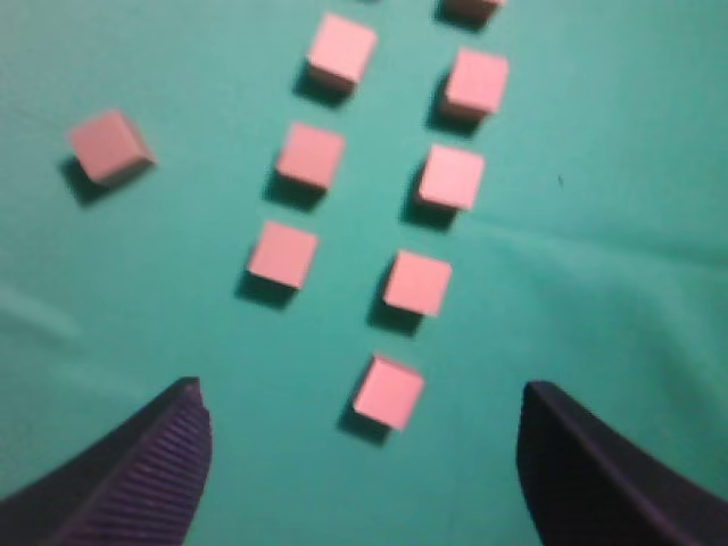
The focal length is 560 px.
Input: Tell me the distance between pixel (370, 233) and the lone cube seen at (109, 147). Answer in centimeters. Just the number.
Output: 15.1
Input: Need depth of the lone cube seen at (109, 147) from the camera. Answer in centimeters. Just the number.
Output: 30.2
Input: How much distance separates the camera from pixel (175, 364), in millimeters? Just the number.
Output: 327
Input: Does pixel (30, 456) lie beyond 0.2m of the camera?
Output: Yes.
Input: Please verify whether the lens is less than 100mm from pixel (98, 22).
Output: No.
